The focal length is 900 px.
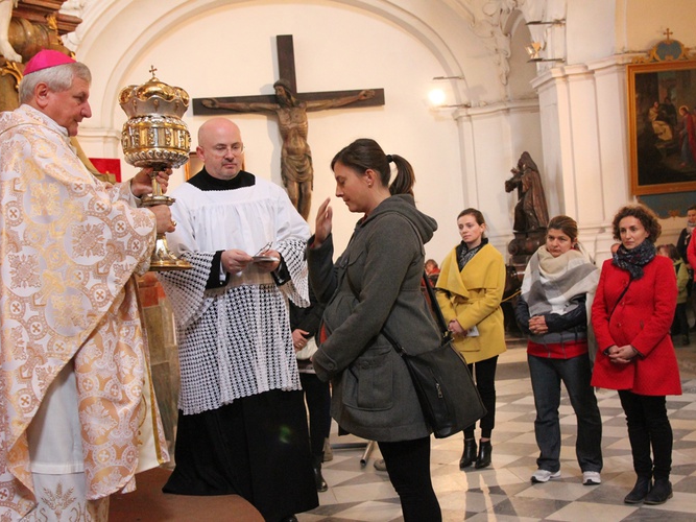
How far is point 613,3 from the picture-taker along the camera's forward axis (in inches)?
455

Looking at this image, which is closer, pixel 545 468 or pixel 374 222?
pixel 374 222

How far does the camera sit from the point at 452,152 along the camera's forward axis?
1544 cm

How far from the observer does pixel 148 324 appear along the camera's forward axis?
18.9 ft

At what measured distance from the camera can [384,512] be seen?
4780mm

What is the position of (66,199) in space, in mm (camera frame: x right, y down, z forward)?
(-949, -206, 3043)

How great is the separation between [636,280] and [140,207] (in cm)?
258

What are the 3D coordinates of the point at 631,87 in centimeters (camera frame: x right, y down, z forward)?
(365, -223, 1153)

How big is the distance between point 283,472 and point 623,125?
358 inches

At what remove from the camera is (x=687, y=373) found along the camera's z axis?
863cm

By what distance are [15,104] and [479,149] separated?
1089 cm

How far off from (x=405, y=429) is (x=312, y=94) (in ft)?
40.6

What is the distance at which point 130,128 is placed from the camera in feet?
11.3

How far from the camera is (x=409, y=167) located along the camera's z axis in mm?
4001

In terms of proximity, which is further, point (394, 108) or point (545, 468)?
point (394, 108)

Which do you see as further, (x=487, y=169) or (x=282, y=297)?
(x=487, y=169)

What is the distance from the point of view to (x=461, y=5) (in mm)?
14935

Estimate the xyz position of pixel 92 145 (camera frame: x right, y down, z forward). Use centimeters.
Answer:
(-401, -181, 1418)

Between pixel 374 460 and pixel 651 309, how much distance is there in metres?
2.28

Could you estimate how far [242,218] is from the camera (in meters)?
4.20

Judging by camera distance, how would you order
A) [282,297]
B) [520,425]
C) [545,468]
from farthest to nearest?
1. [520,425]
2. [545,468]
3. [282,297]

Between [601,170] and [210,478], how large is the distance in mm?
9041

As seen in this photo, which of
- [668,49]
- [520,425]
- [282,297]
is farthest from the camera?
[668,49]
